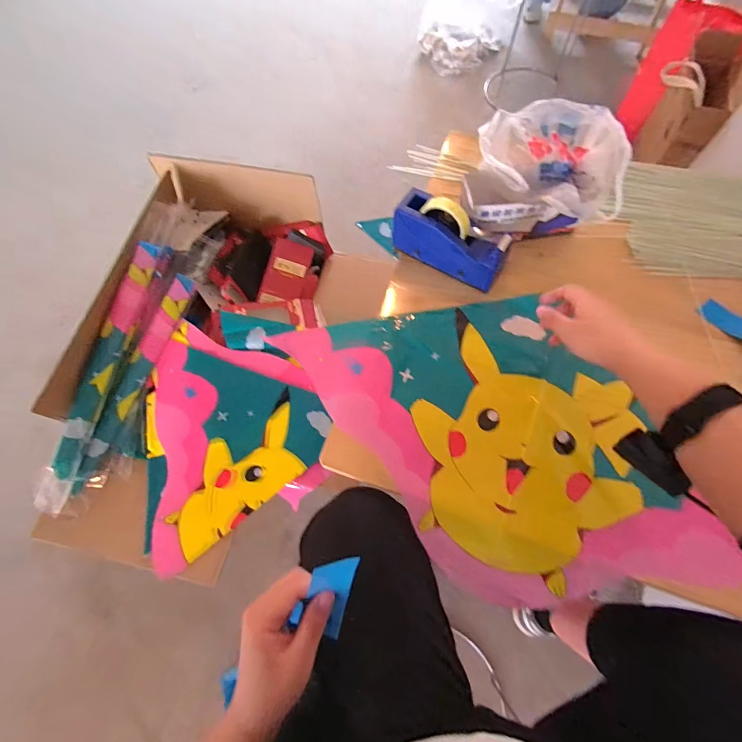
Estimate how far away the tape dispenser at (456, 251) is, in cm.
65.0
